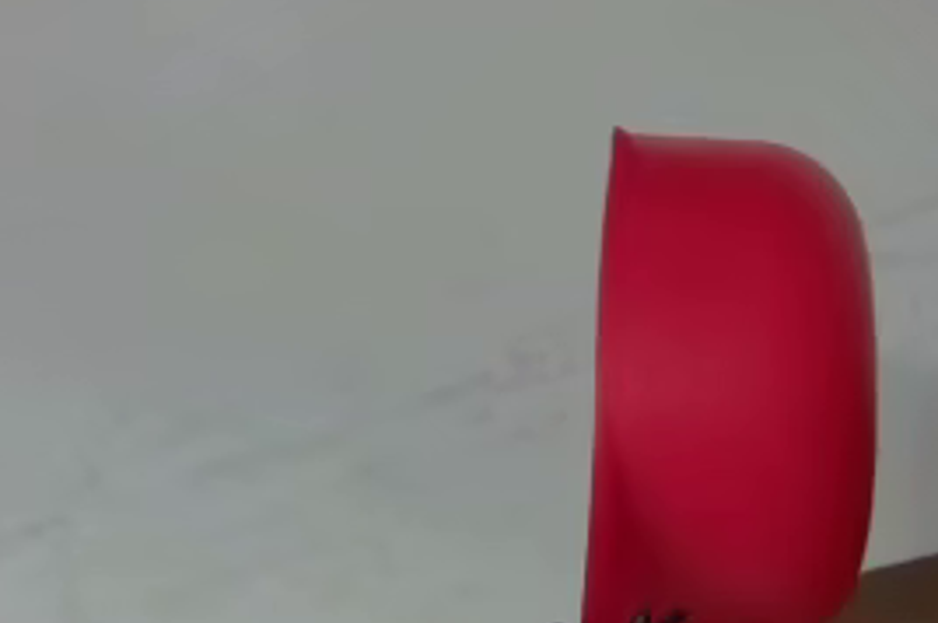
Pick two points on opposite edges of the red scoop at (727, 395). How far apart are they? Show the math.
True span ≈ 2.5 cm
Opposite edges: (601, 389), (874, 404)
Apparent span = √((874 - 601)² + (404 - 389)²) = 273 px
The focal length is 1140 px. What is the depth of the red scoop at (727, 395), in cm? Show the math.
Distance from the camera = focal length × true span / apparent span = 1140 × 2.5 / 273 = 10.4 cm
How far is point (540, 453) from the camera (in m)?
0.465
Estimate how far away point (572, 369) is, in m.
0.443
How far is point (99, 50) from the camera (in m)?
0.392
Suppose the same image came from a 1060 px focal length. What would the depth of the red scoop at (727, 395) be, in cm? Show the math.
Distance from the camera = focal length × true span / apparent span = 1060 × 2.5 / 273 = 9.7 cm
